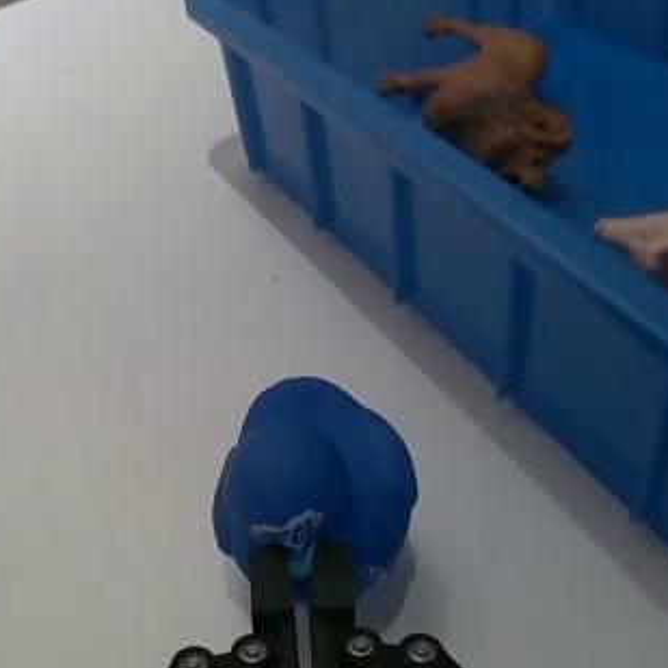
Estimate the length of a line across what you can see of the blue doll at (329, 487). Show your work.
Actual size ~ 4.1 cm
Edges: (226, 463), (414, 507)
Size in pixels = sqrt((414 - 226)**2 + (507 - 463)**2) = 193 px
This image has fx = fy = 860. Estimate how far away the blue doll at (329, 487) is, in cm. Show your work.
Distance from the camera = focal length * actual size / size in pixels = 860 * 4.1 / 193 = 18.3 cm
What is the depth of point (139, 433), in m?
0.231
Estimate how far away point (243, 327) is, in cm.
25.9
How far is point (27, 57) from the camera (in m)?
0.409
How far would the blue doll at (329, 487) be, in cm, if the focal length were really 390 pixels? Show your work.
Distance from the camera = focal length * actual size / size in pixels = 390 * 4.1 / 193 = 8.3 cm
